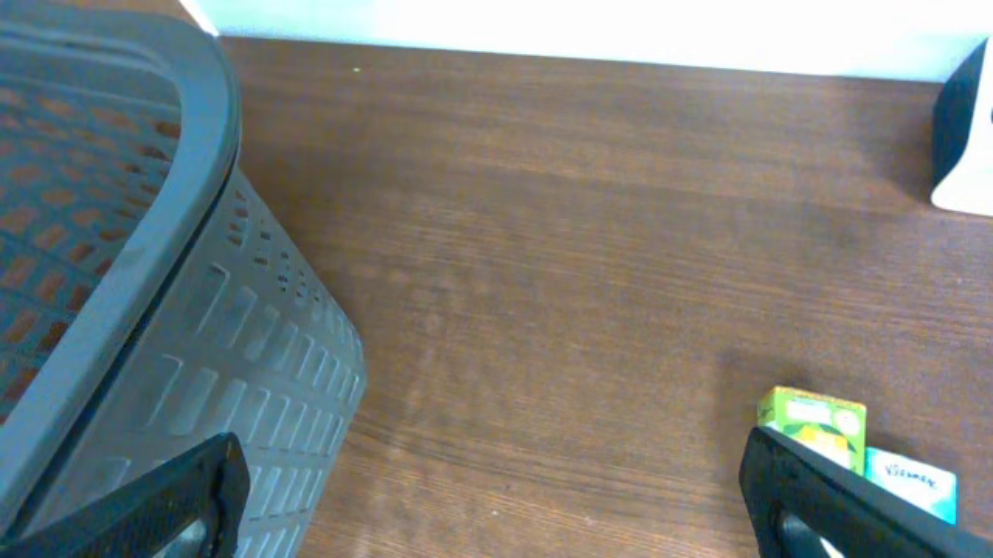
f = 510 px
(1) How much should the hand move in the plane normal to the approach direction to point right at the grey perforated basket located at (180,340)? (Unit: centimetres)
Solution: 11.1 cm to the left; 2.4 cm down.
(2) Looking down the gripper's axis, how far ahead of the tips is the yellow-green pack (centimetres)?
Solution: 17.7 cm.
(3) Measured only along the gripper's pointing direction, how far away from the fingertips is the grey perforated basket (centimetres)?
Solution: 7.8 cm.
